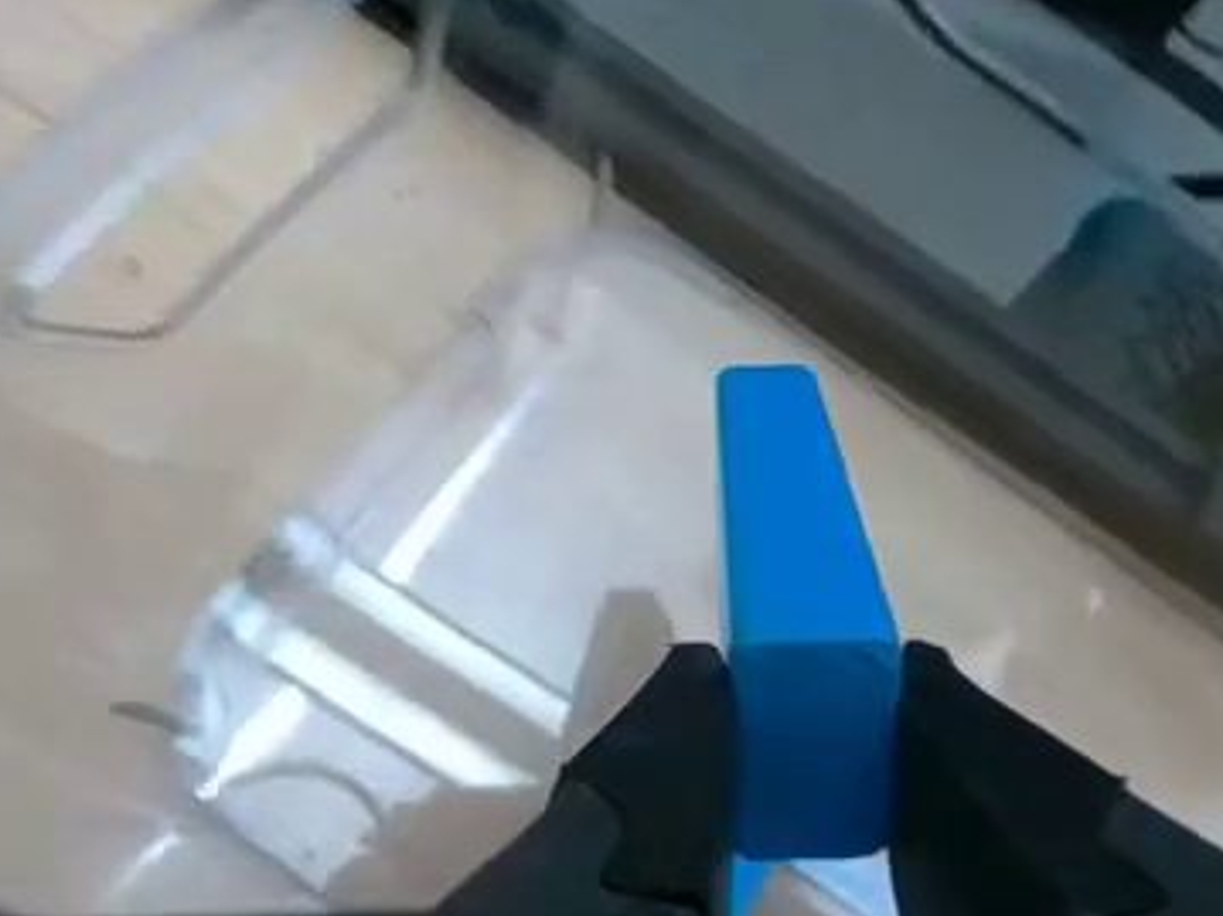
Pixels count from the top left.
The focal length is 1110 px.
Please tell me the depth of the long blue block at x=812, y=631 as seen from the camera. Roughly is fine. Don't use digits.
Nine centimetres.
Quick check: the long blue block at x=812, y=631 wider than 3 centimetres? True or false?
False.
